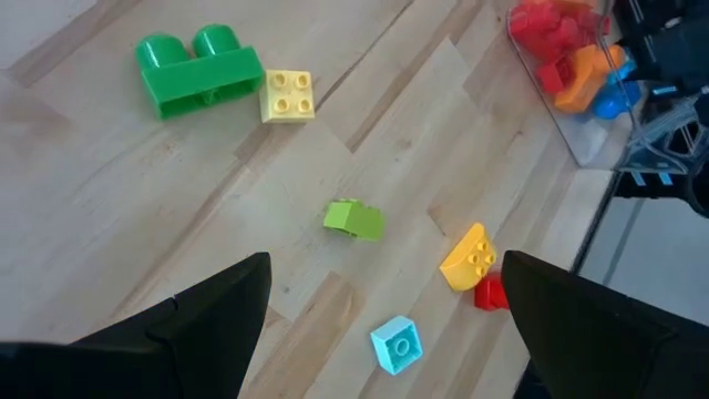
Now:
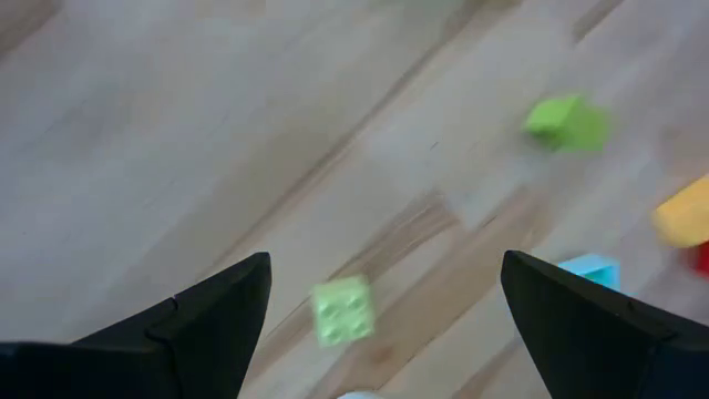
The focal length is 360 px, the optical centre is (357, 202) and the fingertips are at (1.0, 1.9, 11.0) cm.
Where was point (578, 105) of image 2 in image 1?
[356, 209]
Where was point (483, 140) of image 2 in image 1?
[291, 241]
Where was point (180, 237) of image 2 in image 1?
out of view
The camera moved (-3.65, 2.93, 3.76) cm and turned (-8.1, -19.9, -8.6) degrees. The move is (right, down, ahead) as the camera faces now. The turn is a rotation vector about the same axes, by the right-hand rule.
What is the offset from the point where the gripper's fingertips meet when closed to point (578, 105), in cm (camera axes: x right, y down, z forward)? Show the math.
Same point in image 1: (356, 209)
Lens distortion: small
Without the rotation = (356, 209) rotated by (8.1, 19.9, 8.6) degrees = (489, 166)
Disparity in x = 489 - 578 = -89 px
Pixels from centre = 489 - 357 = 132 px
Depth = (focal length × move right - pixels from centre × move ahead) / disparity = (360 × (-3.65) - 132 × 3.76) / (-89) = (-1314 - 496.32) / (-89) = -1810.32 / (-89) = 20.3 cm
Right of the camera = (x - centre x) × depth / focal length = (578 - 357) × 20.3 / 360 = 12.5 cm
Down from the camera = (y - centre y) × depth / focal length = (105 - 202) × 20.3 / 360 = -5.5 cm
Offset = (right, down, depth) - fingertips = (12.5, -5.5, 20.3) - (1.0, 1.9, 11.0) = (11.5, -7.4, 9.3) cm
Between the fingers? no
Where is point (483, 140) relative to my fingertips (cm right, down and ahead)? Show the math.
Same point in image 1: (291, 241)
Lens distortion: small
Without the rotation = (291, 241) rotated by (8.1, 19.9, 8.6) degrees = (416, 189)
Disparity in x = 416 - 483 = -67 px
Pixels from centre = 416 - 357 = 59 px
Depth = (focal length × move right - pixels from centre × move ahead) / disparity = (360 × (-3.65) - 59 × 3.76) / (-67) = (-1314 - 221.84) / (-67) = -1535.84 / (-67) = 22.9 cm
Right of the camera = (x - centre x) × depth / focal length = (483 - 357) × 22.9 / 360 = 8.0 cm
Down from the camera = (y - centre y) × depth / focal length = (140 - 202) × 22.9 / 360 = -3.9 cm
Offset = (right, down, depth) - fingertips = (8.0, -3.9, 22.9) - (1.0, 1.9, 11.0) = (7.0, -5.8, 11.9) cm
Between the fingers? no
